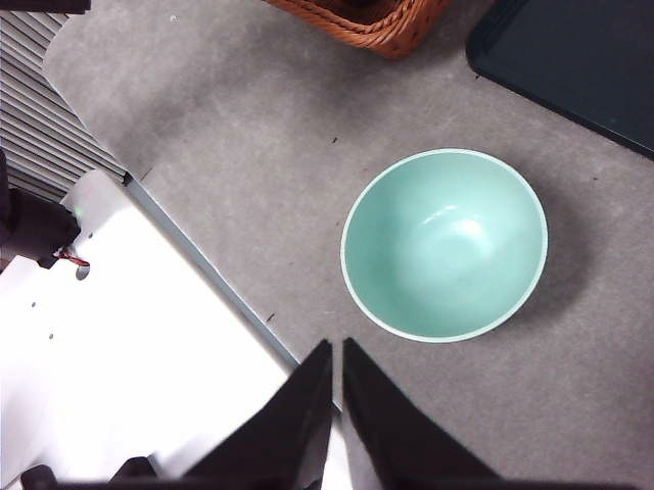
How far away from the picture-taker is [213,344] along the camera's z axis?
0.374 metres

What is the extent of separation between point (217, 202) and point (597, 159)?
0.991 ft

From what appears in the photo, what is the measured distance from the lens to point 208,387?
1.190ft

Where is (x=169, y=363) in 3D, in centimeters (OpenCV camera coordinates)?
(-13.8, 10.0, 38.5)

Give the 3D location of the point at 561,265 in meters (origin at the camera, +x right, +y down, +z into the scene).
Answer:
(0.142, 0.014, 0.290)

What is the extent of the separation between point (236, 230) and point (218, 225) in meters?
0.022

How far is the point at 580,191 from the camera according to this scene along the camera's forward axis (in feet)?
0.978

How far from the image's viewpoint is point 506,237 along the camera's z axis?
0.295 m

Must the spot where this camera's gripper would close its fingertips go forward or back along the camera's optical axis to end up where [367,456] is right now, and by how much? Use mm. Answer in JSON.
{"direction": "back", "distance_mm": 40}

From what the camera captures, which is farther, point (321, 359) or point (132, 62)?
point (132, 62)

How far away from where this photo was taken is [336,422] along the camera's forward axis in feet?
1.033

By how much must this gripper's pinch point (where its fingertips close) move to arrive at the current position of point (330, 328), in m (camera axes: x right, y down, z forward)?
(-0.004, 0.033, 0.215)

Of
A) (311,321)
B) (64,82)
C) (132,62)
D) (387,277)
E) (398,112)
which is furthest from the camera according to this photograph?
(64,82)

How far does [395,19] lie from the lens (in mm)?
324

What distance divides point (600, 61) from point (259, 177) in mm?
274

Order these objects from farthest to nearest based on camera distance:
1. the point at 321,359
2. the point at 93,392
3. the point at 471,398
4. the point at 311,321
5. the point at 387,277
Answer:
1. the point at 93,392
2. the point at 311,321
3. the point at 387,277
4. the point at 471,398
5. the point at 321,359

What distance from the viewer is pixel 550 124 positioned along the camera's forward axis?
1.048 feet

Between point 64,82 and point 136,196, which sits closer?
point 136,196

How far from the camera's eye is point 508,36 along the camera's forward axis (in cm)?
35.1

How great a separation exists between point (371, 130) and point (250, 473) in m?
0.338

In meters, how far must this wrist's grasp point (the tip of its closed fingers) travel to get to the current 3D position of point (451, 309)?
0.191

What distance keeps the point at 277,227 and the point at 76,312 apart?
8.91 inches

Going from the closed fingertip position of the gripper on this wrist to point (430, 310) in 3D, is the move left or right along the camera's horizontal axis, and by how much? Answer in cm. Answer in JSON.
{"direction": "right", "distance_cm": 6.2}

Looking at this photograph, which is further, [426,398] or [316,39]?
[316,39]

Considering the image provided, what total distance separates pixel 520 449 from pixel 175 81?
46.5 cm

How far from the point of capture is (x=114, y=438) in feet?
1.258

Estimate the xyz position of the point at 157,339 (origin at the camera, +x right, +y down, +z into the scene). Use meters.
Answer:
(-0.152, 0.083, 0.398)
